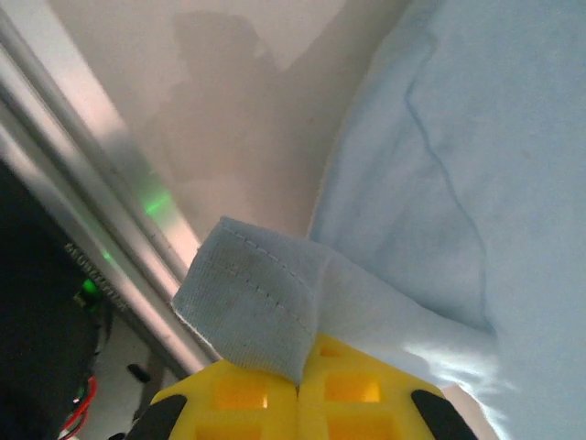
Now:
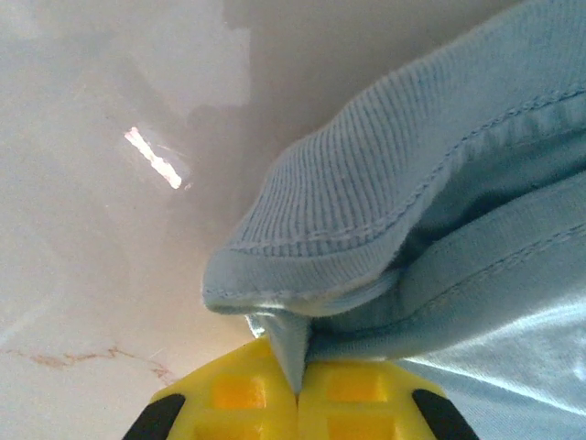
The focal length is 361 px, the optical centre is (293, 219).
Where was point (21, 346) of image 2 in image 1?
out of view
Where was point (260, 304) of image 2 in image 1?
moved
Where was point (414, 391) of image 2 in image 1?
on the gripper
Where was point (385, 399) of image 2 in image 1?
on the gripper
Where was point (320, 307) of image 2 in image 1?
moved
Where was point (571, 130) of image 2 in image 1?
out of view
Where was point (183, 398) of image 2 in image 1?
on the gripper
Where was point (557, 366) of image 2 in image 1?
out of view
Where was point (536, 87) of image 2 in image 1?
out of view
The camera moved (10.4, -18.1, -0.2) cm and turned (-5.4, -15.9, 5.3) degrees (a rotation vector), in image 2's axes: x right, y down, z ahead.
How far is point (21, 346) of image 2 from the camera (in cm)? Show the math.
In image 1: out of view, so can't triangulate
Depth by eye ≈ 9.9 cm
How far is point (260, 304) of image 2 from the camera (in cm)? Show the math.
In image 1: it moved, so can't triangulate
Depth by eye ≈ 6.6 cm
